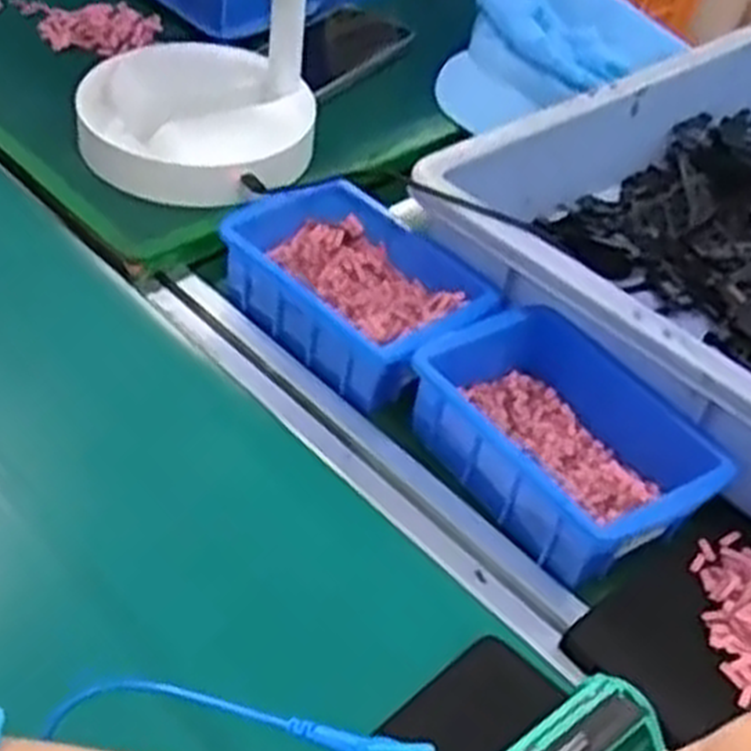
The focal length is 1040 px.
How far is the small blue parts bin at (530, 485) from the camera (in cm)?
54.7
